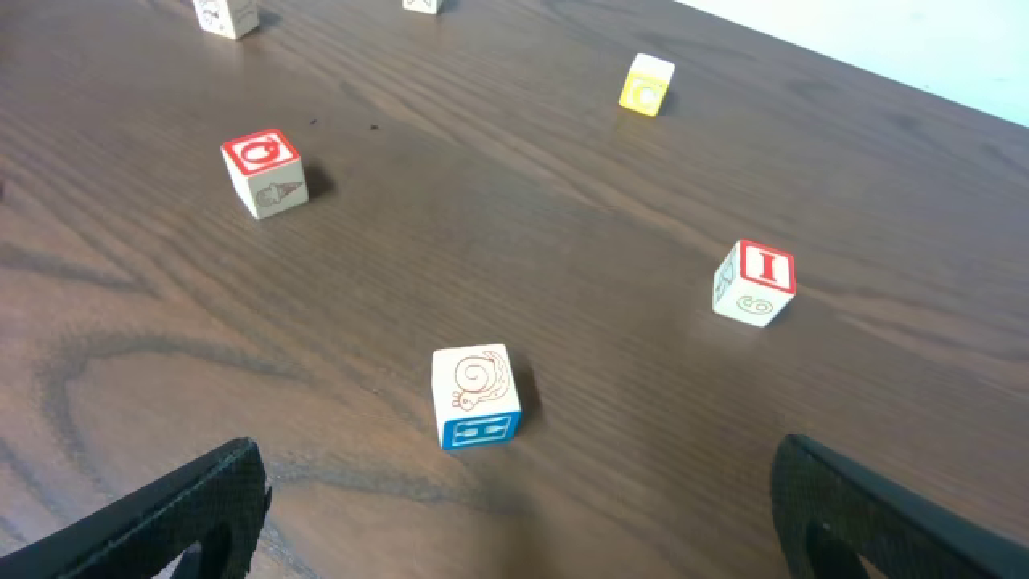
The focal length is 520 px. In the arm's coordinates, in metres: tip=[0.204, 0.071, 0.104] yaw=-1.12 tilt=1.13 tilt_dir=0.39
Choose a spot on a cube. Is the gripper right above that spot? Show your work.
Cube: pixel (756, 275)
Where the gripper would land: below the picture
Offset right in the picture ≈ 0.135 m
Offset up in the picture ≈ 0.138 m
Picture right, in the arm's axes = (cos(yaw), sin(yaw)) = (cos(-1.12), sin(-1.12)) = (0.436, -0.900)
Picture up, in the arm's axes = (-sin(yaw), cos(yaw)) = (0.900, 0.436)
Move = offset right × picture right + offset up × picture up = 0.135 × (0.436, -0.900) + 0.138 × (0.900, 0.436) = (0.183, -0.061) m
Target = tip + move = (0.204, 0.071) + (0.183, -0.061) = (0.387, 0.010) m
Distance to move = √(0.183² + (-0.061)²) = 0.193 m
Lined up (within 0.02 m)? 0.193 ≥ 0.02, so no
